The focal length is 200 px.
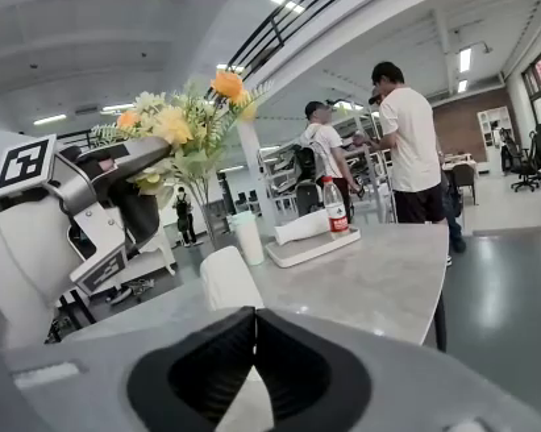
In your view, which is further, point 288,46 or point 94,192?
point 288,46

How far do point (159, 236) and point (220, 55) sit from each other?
4.60m

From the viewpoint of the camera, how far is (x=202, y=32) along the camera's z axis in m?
3.58

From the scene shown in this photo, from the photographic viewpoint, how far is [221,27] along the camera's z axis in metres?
3.42

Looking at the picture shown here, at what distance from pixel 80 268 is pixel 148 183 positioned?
0.12 metres

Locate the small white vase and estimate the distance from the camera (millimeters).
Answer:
(303, 228), 824 millimeters

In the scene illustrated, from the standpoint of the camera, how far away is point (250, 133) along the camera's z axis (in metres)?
3.74

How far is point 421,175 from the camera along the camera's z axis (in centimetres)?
115.2

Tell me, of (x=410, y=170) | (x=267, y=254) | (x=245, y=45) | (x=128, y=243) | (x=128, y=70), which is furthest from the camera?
(x=128, y=70)

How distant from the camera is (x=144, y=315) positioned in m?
0.51

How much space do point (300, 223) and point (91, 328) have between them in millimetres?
872

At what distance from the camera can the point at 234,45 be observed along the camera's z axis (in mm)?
3818

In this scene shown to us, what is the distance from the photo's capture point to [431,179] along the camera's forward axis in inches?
44.76

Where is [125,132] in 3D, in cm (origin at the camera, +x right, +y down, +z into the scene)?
(-18.6, -10.9, 20.8)

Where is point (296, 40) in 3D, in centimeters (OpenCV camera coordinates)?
(41.3, -240.5, 220.2)

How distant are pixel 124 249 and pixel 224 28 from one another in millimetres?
5525

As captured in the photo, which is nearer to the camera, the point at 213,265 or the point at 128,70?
the point at 213,265

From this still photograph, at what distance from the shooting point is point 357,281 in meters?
0.45
